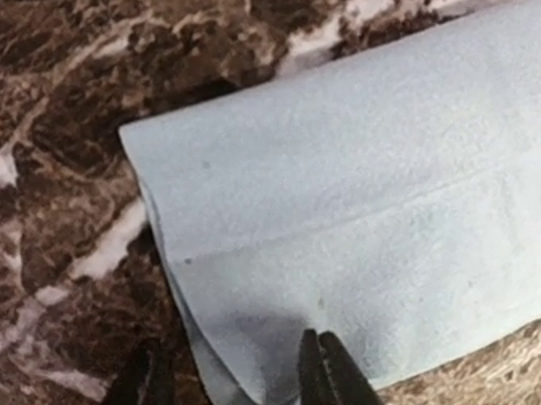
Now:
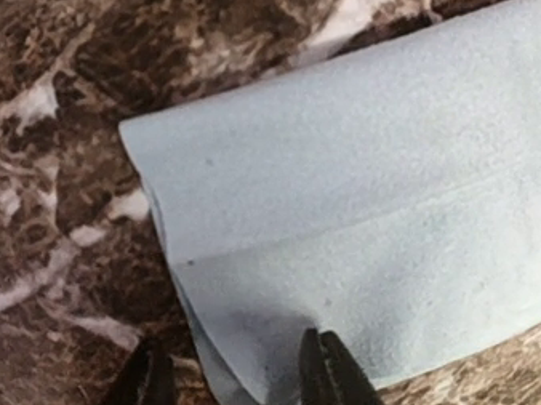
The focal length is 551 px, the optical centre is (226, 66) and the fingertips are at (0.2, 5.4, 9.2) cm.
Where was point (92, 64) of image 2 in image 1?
[47, 135]
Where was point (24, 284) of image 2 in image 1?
out of view
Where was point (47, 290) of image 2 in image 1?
[17, 347]
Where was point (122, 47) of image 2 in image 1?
[74, 118]
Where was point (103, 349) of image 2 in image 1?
[73, 401]
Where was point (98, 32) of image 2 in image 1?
[51, 105]
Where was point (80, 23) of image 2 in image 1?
[35, 96]
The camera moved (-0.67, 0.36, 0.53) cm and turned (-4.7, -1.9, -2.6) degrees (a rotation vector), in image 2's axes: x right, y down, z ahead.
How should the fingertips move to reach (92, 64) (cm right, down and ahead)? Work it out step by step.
Match in image 1: (47, 135)
Lens distortion: too large to triangulate
Depth ~ 9.2 cm
Right of the camera = (x - centre x) * depth / focal length = (92 - 226) * 9.2 / 551 = -2.2 cm
Down from the camera = (y - centre y) * depth / focal length = (64 - 66) * 9.2 / 551 = 0.0 cm
From the fingertips = (right, down, depth) - fingertips = (-2.2, 0.0, 9.2) - (0.2, 5.4, 9.2) = (-2.4, -5.4, 0.0) cm
Between the fingers? no
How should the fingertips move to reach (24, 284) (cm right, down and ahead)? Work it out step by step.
Match in image 1: out of view, so can't triangulate
Depth ~ 9.4 cm
Right of the camera ~ -3.8 cm
Down from the camera ~ 4.1 cm
From the fingertips = (right, down, depth) - fingertips = (-3.8, 4.1, 9.4) - (0.2, 5.4, 9.2) = (-4.0, -1.3, 0.2) cm
Between the fingers? maybe
